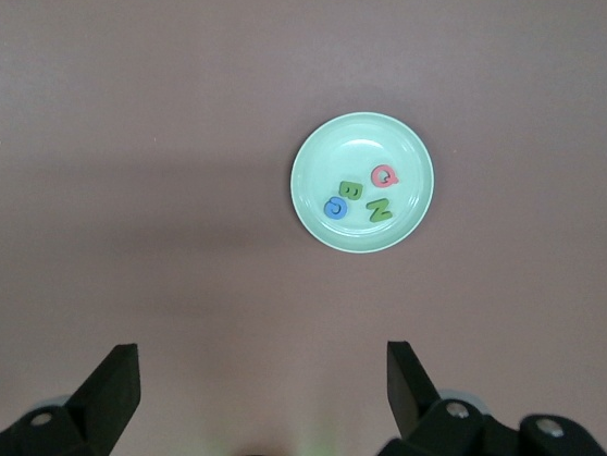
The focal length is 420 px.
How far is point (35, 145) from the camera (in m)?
0.60
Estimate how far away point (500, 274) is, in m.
0.63
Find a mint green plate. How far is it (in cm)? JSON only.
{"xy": [359, 139], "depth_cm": 58.9}
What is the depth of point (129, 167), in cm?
60.8
